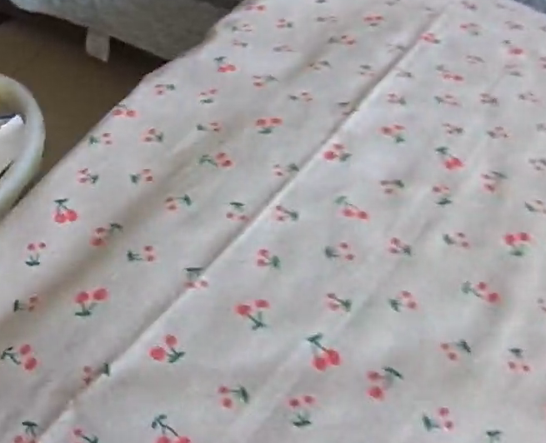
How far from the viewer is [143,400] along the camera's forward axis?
0.765 feet

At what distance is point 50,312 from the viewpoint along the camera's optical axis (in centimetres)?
26.0

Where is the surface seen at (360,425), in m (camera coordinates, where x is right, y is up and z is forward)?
(0.036, -0.081, 0.235)

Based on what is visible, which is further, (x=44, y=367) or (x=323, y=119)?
(x=323, y=119)

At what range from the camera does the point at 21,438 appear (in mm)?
217

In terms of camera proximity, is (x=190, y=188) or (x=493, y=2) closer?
(x=190, y=188)

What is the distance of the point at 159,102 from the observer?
364mm

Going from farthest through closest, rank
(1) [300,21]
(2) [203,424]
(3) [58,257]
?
(1) [300,21] > (3) [58,257] > (2) [203,424]

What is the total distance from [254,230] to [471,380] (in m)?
0.124

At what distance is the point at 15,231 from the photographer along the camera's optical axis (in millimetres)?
292

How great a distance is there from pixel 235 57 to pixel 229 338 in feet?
0.682

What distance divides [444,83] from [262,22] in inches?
5.43

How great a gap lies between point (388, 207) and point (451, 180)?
0.045 m

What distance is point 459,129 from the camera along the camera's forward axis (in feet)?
1.167

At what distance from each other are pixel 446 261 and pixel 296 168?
93mm

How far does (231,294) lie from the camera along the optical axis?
27.1 cm

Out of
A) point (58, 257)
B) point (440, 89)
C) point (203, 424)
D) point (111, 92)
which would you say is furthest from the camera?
point (111, 92)

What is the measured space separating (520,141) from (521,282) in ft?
0.359

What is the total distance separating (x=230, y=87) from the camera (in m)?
0.372

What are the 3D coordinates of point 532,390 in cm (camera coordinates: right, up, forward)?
(11.7, -7.3, 24.9)

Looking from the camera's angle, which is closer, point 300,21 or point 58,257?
point 58,257

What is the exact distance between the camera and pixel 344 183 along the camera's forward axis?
0.320 metres

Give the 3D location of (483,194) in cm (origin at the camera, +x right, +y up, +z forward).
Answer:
(11.6, 1.6, 32.3)
